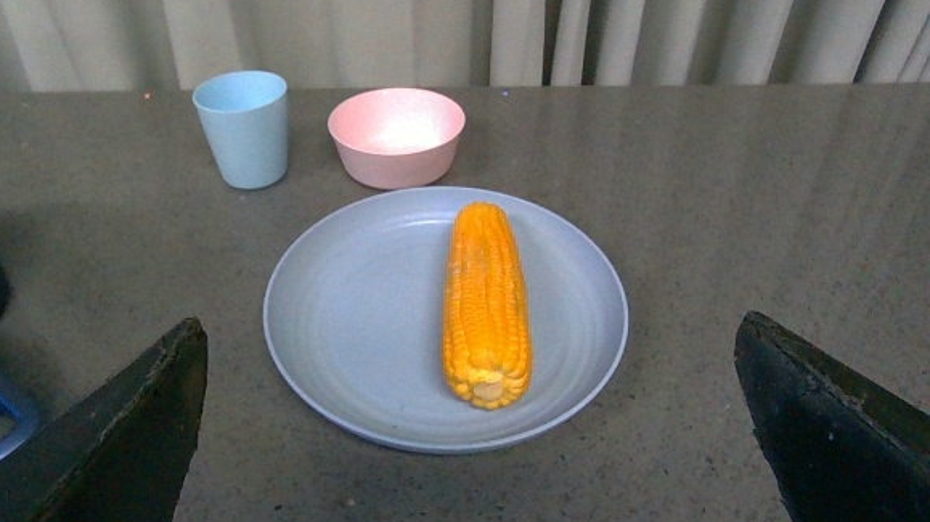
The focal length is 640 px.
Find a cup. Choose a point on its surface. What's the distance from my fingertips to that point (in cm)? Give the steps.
Where the fingertips would meet: pixel (466, 332), depth ≈ 10.0 cm
Cup: pixel (261, 145), depth ≈ 52.3 cm
Forward = object depth - fingertip depth = 52.3 - 10.0 = 42.3 cm
Right of the fingertips ≈ -13.5 cm
Down from the fingertips ≈ -5.8 cm
Distance = √(forward² + right² + down²) = √(42.3² + (-13.5)² + (-5.8)²) = 44.8 cm
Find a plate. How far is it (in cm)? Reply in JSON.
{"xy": [354, 293], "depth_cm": 43.1}
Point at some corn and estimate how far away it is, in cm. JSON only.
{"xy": [485, 334], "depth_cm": 34.3}
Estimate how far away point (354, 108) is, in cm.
58.5
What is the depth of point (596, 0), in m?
0.68
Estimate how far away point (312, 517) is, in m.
0.31
